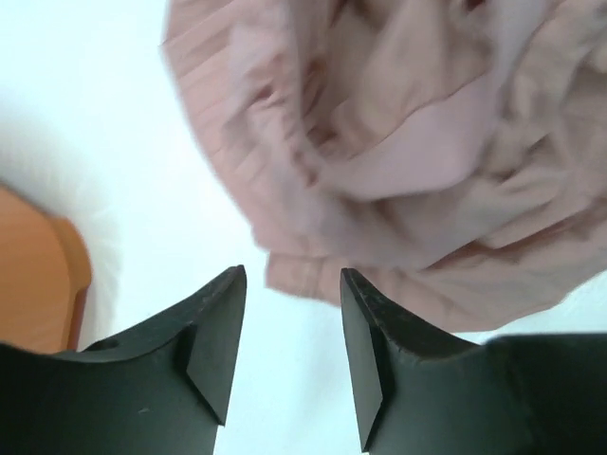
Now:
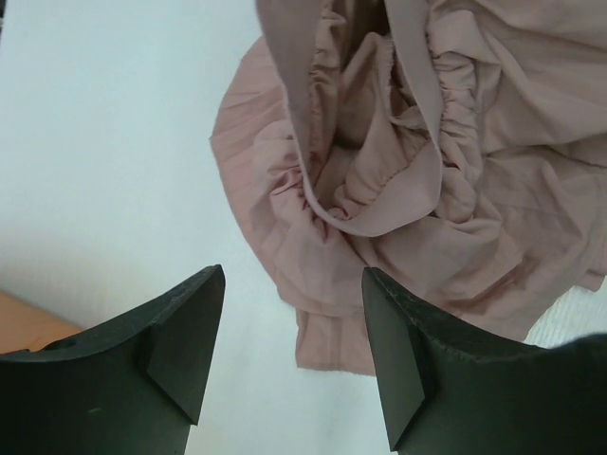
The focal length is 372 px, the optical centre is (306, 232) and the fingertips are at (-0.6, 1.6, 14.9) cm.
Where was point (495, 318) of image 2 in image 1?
[531, 271]
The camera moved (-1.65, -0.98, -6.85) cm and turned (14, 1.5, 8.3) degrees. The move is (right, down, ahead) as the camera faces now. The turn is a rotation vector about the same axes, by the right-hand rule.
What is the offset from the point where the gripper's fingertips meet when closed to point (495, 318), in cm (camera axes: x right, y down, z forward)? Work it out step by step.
Match in image 1: (531, 271)
Lens distortion: small
With the camera's turn undone = (531, 271) rotated by (-14, -1.5, -8.3) degrees = (538, 331)
Shift in x = 538 − 495 = 43 px
Pixels from centre = 538 − 306 = 232 px
Depth = (focal length × move right − pixels from centre × move ahead) ÷ shift = (372 × (-1.65) − 232 × (-6.85)) ÷ 43 = (-613.8 − (-1589.2)) ÷ 43 = 975.4 ÷ 43 = 22.7 cm
Right of the camera ≈ 11.7 cm
Down from the camera ≈ 5.3 cm
From the fingertips = (right, down, depth) − fingertips = (11.7, 5.3, 22.7) − (-0.6, 1.6, 14.9) = (12.3, 3.7, 7.8) cm
Between the fingers? no
